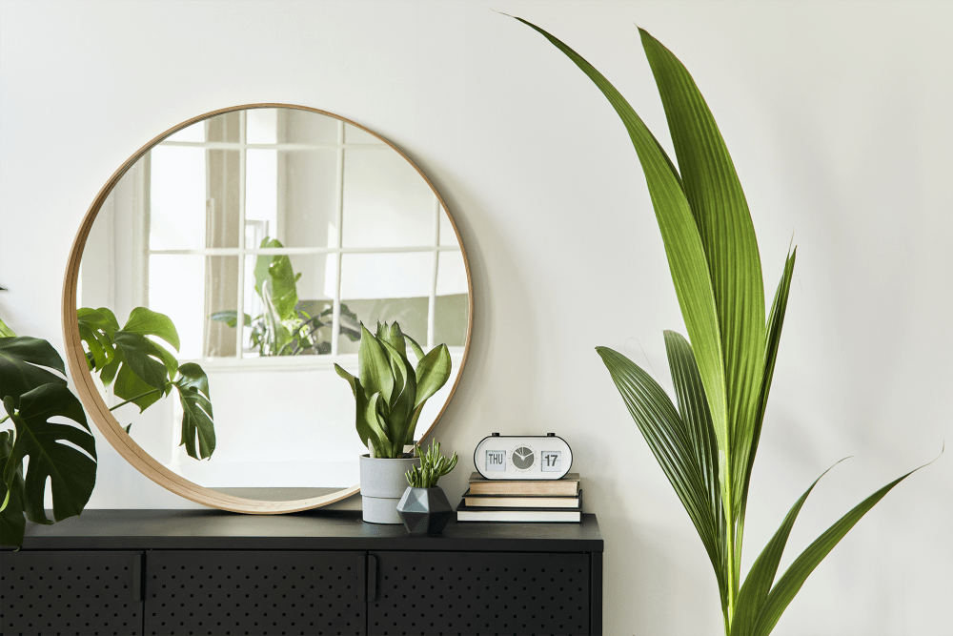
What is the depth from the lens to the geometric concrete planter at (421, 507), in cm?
138.5
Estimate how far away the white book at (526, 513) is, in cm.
149.3
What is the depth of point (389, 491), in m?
1.46
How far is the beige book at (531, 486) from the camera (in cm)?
152.6
